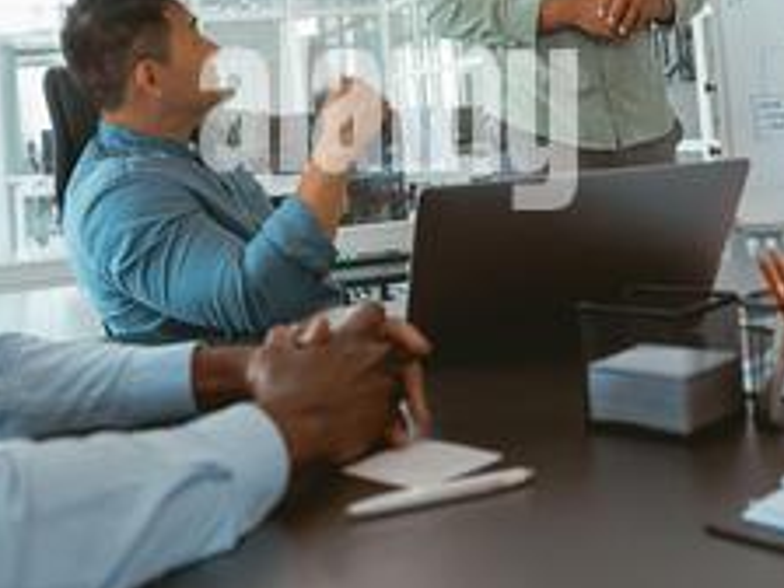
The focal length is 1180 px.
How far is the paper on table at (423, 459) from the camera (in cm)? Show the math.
Opposite edges: (348, 476), (498, 452)
Physical size ≈ 12.2 cm
Size in the image = √((498 - 348)² + (476 - 452)²) = 152 px
Depth = focal length · physical size / size in the image = 1180 · 12.2 / 152 = 94.7 cm
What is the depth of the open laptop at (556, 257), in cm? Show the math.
Opposite edges: (409, 276), (727, 244)
Physical size ≈ 34.9 cm
Size in the image = √((727 - 409)² + (276 - 244)²) = 320 px
Depth = focal length · physical size / size in the image = 1180 · 34.9 / 320 = 128.7 cm
